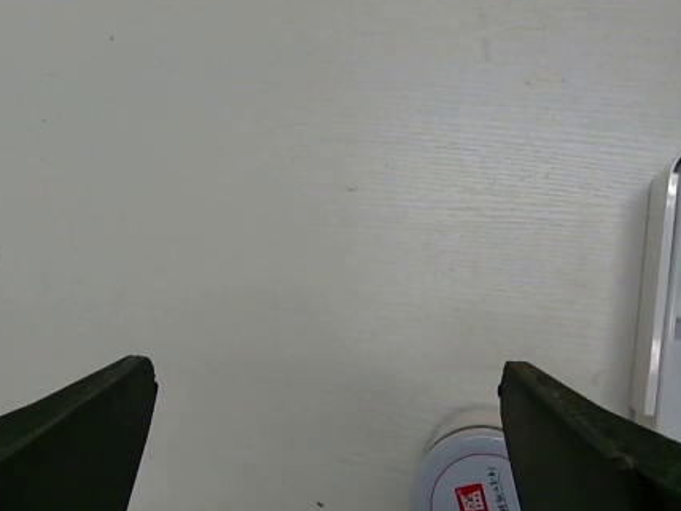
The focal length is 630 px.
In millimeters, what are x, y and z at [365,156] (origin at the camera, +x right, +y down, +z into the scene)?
(15, -57, 371)

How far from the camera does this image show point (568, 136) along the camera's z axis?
35.0 cm

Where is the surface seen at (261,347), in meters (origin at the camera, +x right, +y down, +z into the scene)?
(-0.046, 0.055, 0.368)

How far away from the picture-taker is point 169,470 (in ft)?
1.211

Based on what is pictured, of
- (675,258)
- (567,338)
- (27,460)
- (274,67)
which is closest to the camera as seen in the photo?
(27,460)

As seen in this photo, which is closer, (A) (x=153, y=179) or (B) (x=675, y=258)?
(B) (x=675, y=258)

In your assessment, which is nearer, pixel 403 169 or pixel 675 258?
pixel 675 258

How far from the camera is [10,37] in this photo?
434 millimetres

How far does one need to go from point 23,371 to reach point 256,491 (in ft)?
0.568

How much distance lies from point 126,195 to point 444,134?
201 mm

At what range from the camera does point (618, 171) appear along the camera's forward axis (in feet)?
1.120

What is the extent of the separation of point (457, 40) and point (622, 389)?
0.216m

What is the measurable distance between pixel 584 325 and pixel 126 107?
30.8 centimetres

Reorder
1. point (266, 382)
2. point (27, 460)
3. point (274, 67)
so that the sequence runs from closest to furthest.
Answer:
point (27, 460) < point (266, 382) < point (274, 67)

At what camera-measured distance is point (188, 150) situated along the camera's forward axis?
0.394 meters

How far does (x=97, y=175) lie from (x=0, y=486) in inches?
13.70

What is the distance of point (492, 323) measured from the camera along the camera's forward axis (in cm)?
34.3

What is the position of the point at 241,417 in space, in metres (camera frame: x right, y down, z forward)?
(-0.059, 0.096, 0.364)

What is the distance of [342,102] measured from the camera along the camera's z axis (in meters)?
0.378

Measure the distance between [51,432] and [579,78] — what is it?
0.335m

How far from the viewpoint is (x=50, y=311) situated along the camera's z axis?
400 mm

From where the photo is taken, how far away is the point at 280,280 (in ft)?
1.217

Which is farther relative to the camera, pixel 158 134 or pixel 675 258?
pixel 158 134
